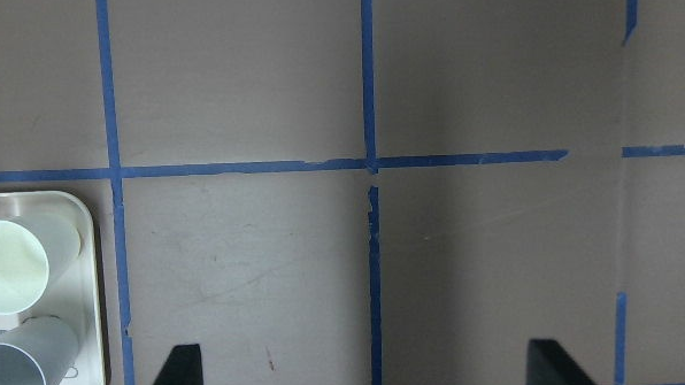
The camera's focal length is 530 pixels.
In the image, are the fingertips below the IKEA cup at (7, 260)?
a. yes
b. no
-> a
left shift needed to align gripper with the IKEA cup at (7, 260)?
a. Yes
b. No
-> a
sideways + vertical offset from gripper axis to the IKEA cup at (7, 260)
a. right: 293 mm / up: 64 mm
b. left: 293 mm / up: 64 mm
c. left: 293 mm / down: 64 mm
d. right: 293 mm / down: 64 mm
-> c
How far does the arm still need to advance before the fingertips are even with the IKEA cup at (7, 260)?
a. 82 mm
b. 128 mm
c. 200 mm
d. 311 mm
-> d
